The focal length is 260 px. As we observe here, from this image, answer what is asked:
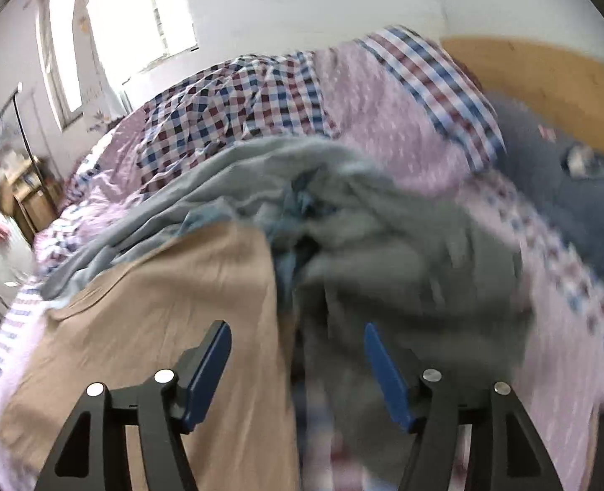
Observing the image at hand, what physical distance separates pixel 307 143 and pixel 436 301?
0.407 m

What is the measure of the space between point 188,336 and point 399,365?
0.711ft

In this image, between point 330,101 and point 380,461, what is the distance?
73.0cm

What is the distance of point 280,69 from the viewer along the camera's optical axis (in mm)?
642

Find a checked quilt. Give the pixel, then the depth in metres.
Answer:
(237, 101), 0.635 metres

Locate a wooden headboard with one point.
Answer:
[554,80]

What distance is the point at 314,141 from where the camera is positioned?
485mm

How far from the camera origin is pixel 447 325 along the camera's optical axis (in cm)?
17.3

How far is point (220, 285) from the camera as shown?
0.852 feet

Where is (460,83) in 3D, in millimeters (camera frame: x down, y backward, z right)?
(-350, -390, 335)

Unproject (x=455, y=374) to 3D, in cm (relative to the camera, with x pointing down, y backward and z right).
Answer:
(9.9, -15.6, 12.0)

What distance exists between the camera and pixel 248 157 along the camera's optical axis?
1.684 ft

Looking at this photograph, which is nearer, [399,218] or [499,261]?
[499,261]

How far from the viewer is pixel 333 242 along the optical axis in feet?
1.009

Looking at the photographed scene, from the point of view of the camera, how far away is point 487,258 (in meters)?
0.202

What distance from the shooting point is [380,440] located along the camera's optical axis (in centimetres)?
15.1

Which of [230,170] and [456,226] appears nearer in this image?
[456,226]

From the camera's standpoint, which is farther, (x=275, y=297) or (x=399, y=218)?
(x=399, y=218)

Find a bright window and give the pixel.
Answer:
(132, 13)

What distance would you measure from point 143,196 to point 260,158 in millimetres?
316
